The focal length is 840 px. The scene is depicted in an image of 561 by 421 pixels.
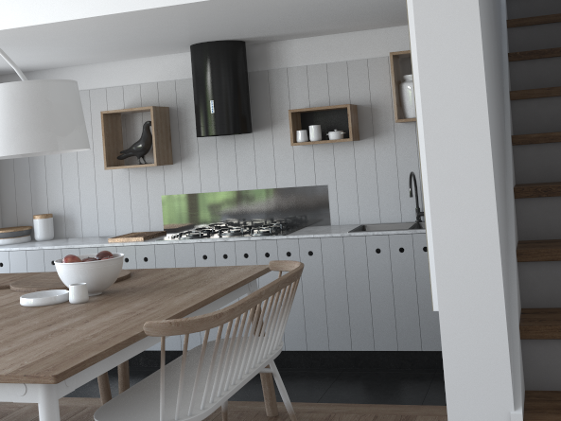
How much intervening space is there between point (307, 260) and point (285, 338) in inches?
21.8

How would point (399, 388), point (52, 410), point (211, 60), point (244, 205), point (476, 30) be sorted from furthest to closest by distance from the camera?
point (244, 205) > point (211, 60) > point (399, 388) > point (52, 410) > point (476, 30)

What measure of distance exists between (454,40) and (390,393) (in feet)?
10.5

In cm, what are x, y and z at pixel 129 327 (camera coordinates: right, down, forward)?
(-53, 41, 299)

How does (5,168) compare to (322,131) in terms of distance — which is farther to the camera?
(5,168)

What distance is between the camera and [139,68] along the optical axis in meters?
6.55

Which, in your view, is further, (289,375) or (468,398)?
(289,375)

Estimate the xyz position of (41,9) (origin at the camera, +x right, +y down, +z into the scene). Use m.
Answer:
(-1.36, -1.13, 4.62)

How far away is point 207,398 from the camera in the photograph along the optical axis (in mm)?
3101

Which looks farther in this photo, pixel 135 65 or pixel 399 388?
pixel 135 65

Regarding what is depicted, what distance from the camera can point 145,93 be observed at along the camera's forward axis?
6.54 metres

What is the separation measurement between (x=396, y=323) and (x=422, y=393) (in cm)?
62

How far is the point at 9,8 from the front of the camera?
15.3 ft

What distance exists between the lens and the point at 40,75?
6.82 m

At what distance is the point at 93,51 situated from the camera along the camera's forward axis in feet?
19.5

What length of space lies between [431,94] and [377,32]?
3815 mm

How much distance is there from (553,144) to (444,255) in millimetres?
1194

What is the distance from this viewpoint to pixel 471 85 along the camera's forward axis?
2.26 metres

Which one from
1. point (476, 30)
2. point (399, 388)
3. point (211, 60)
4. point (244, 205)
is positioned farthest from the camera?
point (244, 205)

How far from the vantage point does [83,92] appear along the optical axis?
671 cm

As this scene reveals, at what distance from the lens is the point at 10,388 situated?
253cm

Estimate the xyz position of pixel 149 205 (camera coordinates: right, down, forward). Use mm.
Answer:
(-1031, -39, 6615)

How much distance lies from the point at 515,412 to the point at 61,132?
1.97 metres
